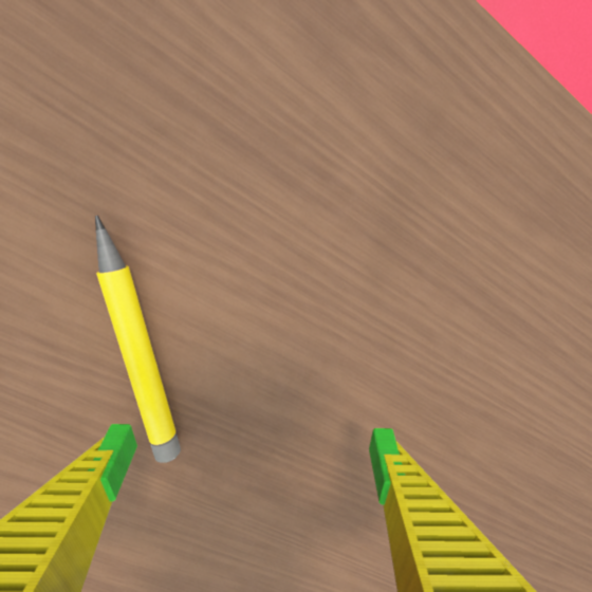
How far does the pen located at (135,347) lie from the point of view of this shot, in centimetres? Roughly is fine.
Approx. 12 centimetres
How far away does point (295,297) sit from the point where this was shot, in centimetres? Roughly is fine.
Approx. 13 centimetres
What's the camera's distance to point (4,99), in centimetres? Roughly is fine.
Approx. 10 centimetres
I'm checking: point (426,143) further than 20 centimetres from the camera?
No
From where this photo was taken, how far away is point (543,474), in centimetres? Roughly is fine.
Approx. 17 centimetres
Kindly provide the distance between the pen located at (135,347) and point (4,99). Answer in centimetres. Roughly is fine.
Approx. 8 centimetres
